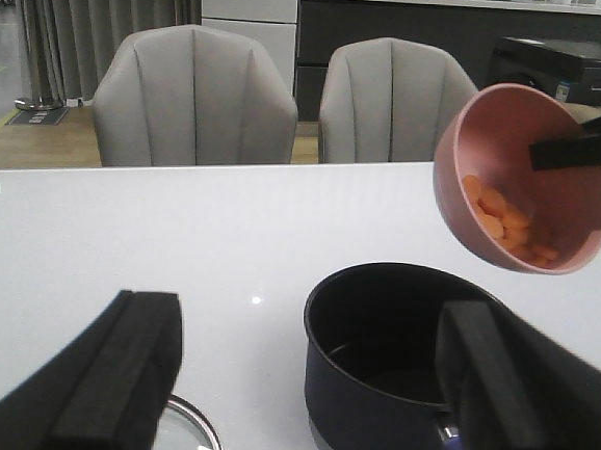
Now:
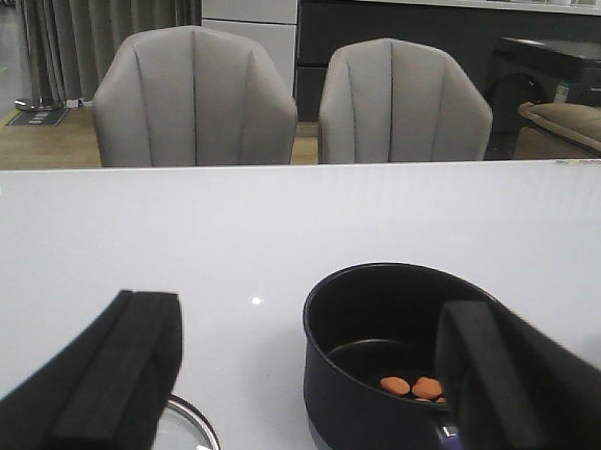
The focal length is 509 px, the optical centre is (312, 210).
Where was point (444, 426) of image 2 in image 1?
[446, 427]
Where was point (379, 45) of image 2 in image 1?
[379, 44]
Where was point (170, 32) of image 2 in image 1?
[169, 31]
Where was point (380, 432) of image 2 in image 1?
[381, 433]
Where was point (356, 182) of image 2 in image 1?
[356, 181]
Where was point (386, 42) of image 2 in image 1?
[386, 41]
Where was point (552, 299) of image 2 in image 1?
[553, 299]
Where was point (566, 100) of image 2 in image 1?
[566, 99]
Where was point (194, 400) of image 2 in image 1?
[195, 400]
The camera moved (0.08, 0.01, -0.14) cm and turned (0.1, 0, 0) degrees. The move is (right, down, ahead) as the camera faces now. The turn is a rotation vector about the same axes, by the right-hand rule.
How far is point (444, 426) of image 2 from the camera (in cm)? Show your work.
In image 1: (446, 427)
Lens distortion: small
Corrected for the turn = (446, 427) rotated by (-0.1, 0, 0) degrees = (446, 428)
Parallax in x = 446 - 444 = 2 px, too small to triangulate
Depth ≈ 32.1 cm
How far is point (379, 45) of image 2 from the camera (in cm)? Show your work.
In image 1: (379, 44)
Lens distortion: small
Corrected for the turn = (379, 44) rotated by (-0.1, 0, 0) degrees = (379, 45)
Parallax in x = 379 - 379 = 0 px, too small to triangulate
Depth ≈ 139.1 cm
